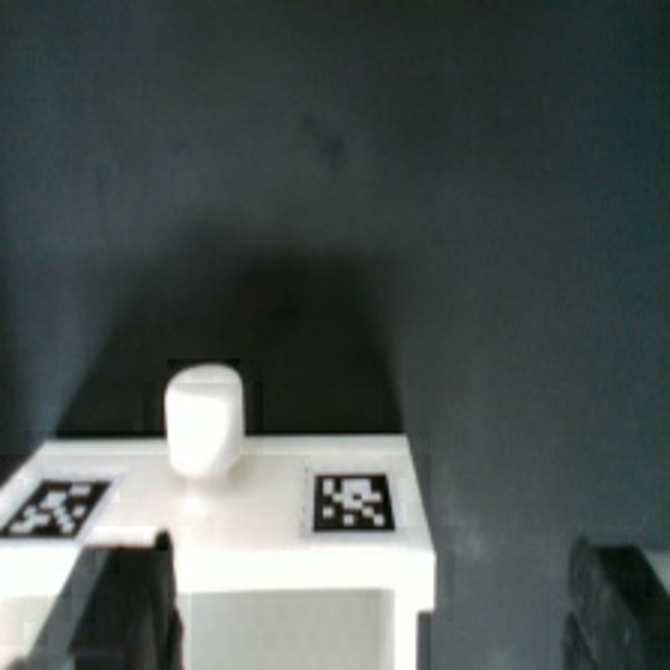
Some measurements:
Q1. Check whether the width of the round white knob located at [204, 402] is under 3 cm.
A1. yes

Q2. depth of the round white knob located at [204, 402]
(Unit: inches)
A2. 4.6

